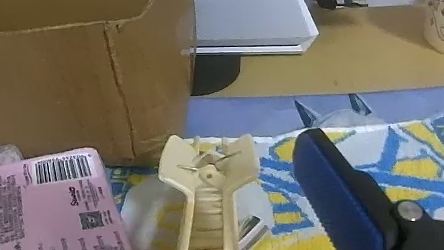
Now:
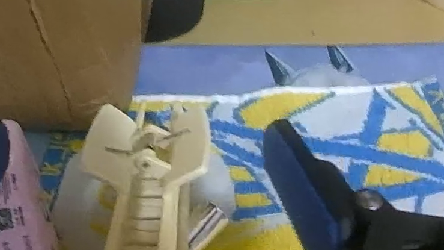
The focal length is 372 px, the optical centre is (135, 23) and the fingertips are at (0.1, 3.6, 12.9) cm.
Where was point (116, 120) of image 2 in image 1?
[182, 146]
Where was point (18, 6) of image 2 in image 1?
[99, 56]
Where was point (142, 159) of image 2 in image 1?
[206, 172]
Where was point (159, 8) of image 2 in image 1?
[201, 66]
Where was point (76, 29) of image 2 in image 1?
[143, 77]
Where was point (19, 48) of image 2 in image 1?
[95, 92]
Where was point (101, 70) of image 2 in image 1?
[161, 113]
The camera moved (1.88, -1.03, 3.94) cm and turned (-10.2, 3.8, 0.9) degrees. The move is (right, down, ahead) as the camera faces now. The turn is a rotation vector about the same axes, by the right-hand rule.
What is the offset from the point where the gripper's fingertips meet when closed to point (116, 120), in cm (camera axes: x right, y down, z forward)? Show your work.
Same point in image 1: (182, 146)
Lens distortion: too large to triangulate
Depth ~ 13.9 cm
Right of the camera = (x - centre x) * depth / focal length = (116 - 135) * 13.9 / 372 = -0.7 cm
Down from the camera = (y - centre y) * depth / focal length = (120 - 23) * 13.9 / 372 = 3.6 cm
From the fingertips = (right, down, depth) - fingertips = (-0.7, 3.6, 13.9) - (0.1, 3.6, 12.9) = (-0.8, 0.0, 1.0) cm
Would closing now pinch that exact spot? maybe
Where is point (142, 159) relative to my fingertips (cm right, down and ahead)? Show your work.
Same point in image 1: (206, 172)
Lens distortion: large, but it mostly cancels out here
With the camera's turn undone = (206, 172) rotated by (10.2, -3.8, -0.9) degrees = (179, 98)
Parallax in y = 98 - 159 = -61 px
Pixels from centre = 98 - 23 = 75 px
Depth = (focal length * move down - pixels from centre * move ahead) / parallax = (372 * (-1.03) - 75 * 3.94) / (-61) = (-383.16 - 295.5) / (-61) = -678.66 / (-61) = 11.1 cm
Right of the camera = (x - centre x) * depth / focal length = (142 - 135) * 11.1 / 372 = 0.2 cm
Down from the camera = (y - centre y) * depth / focal length = (159 - 23) * 11.1 / 372 = 4.1 cm
From the fingertips = (right, down, depth) - fingertips = (0.2, 4.1, 11.1) - (0.1, 3.6, 12.9) = (0.1, 0.5, -1.8) cm
Would closing now pinch that exact spot? yes
